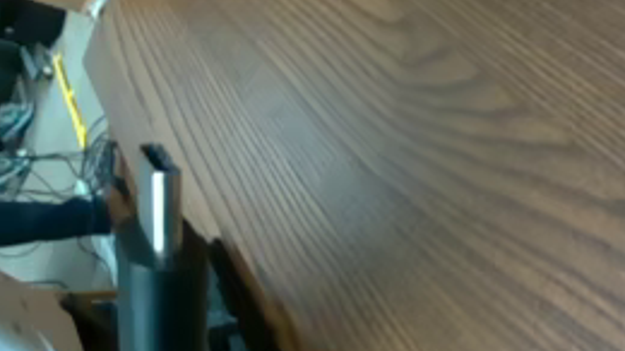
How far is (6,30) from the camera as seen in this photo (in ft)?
10.618

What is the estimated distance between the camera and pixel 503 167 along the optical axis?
14.70 inches

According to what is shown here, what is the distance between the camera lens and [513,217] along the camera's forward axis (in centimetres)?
36.4

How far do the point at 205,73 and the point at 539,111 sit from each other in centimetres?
31.6

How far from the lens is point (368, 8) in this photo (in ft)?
1.535

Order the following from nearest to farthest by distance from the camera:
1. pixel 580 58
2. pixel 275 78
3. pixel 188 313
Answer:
1. pixel 188 313
2. pixel 580 58
3. pixel 275 78

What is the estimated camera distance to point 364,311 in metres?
0.426

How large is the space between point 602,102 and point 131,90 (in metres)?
0.483

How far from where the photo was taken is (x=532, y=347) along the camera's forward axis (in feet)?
1.131

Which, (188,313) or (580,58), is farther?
(580,58)

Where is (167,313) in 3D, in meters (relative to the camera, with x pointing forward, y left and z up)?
(0.072, 0.014, -0.013)

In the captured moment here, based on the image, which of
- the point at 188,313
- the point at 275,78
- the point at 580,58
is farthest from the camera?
the point at 275,78

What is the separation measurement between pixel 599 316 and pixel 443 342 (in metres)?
0.079

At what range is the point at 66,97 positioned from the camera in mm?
2950

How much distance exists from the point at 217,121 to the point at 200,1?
0.400 feet

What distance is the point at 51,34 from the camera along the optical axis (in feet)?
10.678

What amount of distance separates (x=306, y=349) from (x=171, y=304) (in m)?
0.397

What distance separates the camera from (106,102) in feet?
2.531

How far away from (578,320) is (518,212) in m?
0.054

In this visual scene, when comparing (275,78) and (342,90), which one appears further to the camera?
(275,78)

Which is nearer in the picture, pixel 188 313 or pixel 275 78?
pixel 188 313

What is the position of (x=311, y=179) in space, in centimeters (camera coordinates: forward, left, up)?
(48.3, 0.3, -0.2)

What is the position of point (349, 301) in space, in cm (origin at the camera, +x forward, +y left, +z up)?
(43.6, -1.8, -6.9)
